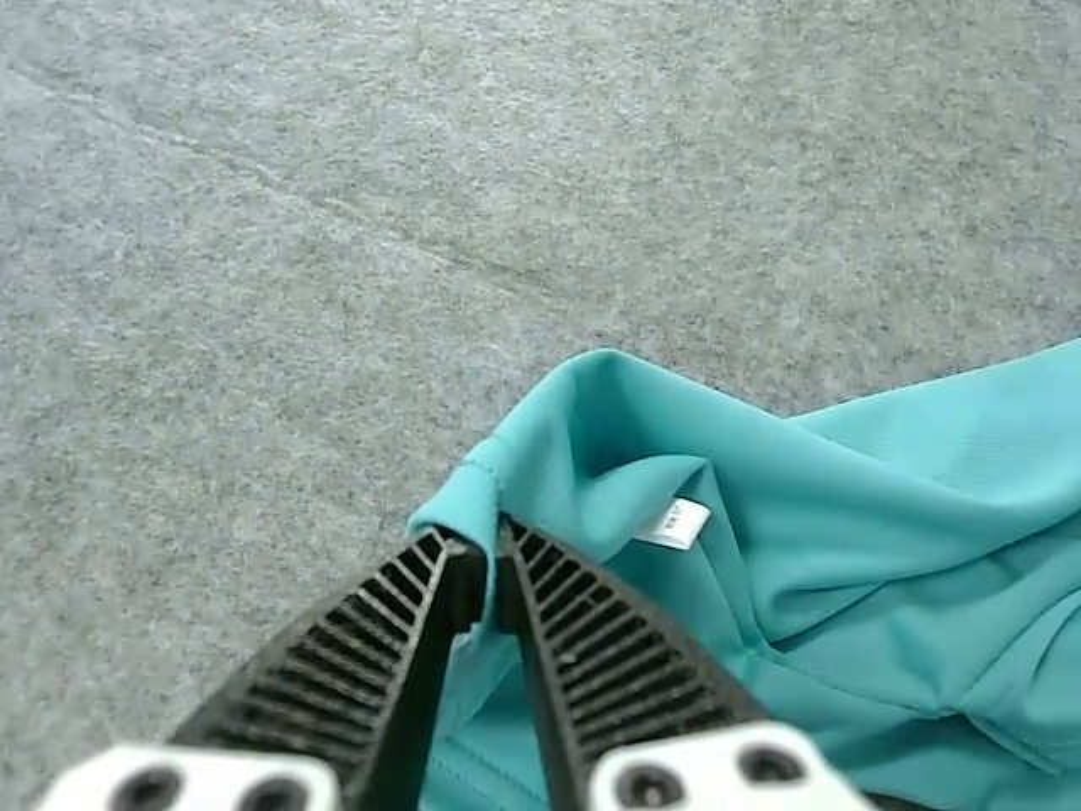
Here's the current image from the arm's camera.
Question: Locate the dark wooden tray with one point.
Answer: I'd need a view that shows the dark wooden tray, and this one doesn't.

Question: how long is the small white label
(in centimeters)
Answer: approx. 1.4 cm

